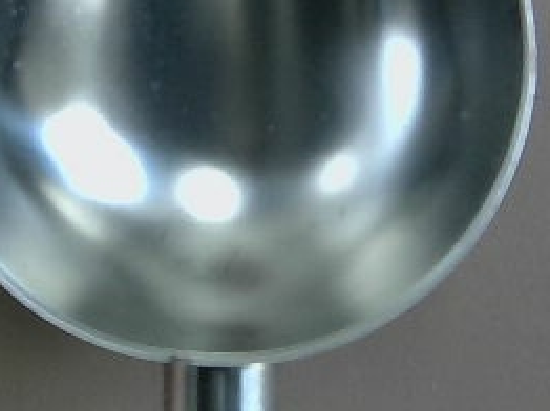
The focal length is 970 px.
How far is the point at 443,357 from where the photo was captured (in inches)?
7.93

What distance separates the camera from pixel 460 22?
0.151 meters

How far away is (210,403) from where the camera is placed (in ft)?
0.557

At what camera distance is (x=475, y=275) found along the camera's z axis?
19.9 cm

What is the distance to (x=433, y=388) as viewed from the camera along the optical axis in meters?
0.203

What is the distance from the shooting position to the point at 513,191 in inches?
7.72

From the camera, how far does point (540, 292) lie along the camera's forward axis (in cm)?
19.9

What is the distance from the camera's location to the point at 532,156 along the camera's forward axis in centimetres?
19.5
